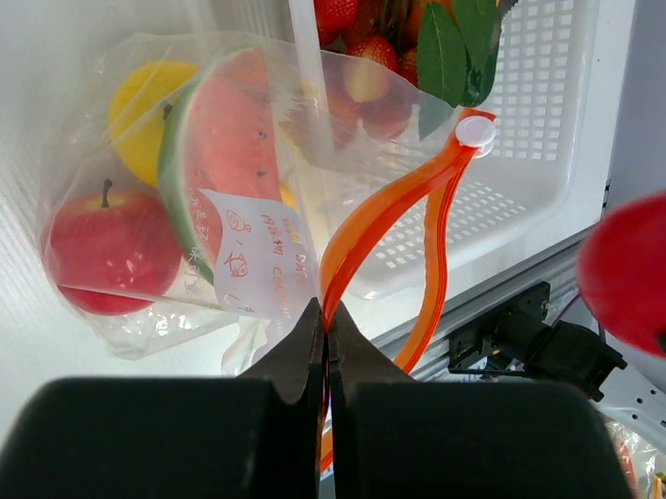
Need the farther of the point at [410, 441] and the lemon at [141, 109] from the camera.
the lemon at [141, 109]
